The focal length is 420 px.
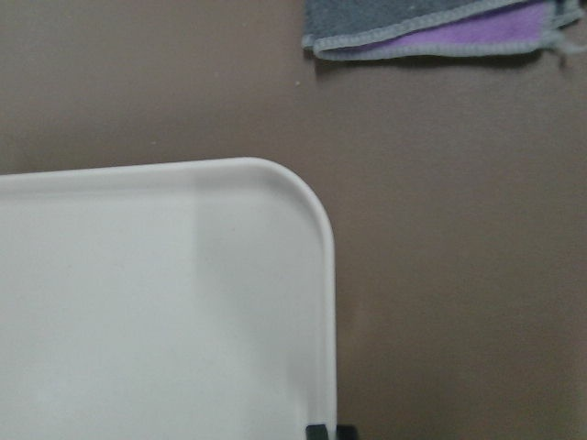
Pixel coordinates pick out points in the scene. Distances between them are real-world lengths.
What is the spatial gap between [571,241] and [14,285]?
0.944ft

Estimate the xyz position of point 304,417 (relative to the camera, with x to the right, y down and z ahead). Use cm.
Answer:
(0.5, 9.1, 19.5)

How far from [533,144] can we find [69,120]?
0.27 m

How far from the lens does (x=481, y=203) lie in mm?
199

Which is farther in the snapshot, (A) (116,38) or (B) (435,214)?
(A) (116,38)

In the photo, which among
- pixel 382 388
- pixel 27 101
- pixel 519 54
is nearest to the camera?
pixel 519 54

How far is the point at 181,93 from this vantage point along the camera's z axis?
9.89 inches

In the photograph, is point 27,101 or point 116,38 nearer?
point 116,38

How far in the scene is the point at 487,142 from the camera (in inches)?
7.81

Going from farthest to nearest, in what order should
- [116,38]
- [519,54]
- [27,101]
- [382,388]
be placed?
1. [27,101]
2. [116,38]
3. [382,388]
4. [519,54]

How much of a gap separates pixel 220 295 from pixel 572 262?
0.534 ft

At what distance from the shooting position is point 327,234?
7.58 inches

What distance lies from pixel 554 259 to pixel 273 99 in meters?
0.16

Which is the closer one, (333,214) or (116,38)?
(333,214)

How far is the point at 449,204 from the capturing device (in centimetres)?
20.4

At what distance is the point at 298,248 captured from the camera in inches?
8.05

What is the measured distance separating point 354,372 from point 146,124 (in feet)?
0.62

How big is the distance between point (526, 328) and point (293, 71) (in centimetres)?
17.2

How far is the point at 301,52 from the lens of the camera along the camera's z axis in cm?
22.7

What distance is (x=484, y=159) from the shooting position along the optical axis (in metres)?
0.20

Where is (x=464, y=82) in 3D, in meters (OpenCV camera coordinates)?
(0.081, -0.064, 0.201)

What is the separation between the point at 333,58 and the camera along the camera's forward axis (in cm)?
21.3

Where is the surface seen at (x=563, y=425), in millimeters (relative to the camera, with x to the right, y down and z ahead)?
(121, 93, 189)
